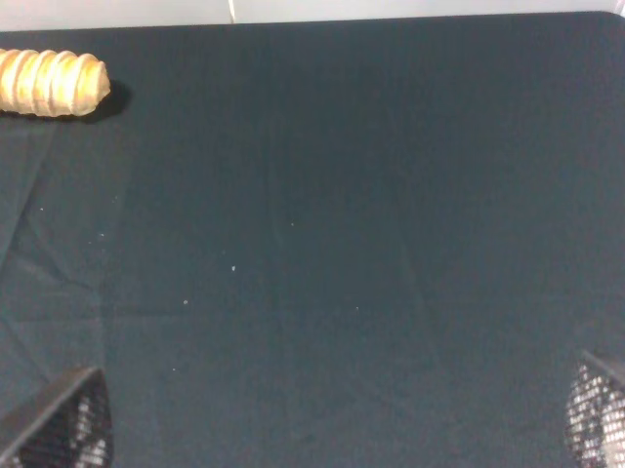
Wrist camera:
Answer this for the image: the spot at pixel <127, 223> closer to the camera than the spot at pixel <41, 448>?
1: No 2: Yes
1

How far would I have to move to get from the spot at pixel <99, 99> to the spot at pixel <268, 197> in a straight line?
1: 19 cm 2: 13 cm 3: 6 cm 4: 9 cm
1

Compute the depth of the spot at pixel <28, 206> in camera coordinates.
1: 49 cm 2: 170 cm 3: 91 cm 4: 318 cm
1

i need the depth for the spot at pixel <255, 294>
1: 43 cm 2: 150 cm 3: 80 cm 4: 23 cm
1

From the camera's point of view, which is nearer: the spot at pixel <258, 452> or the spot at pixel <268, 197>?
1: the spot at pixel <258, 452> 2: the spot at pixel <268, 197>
1

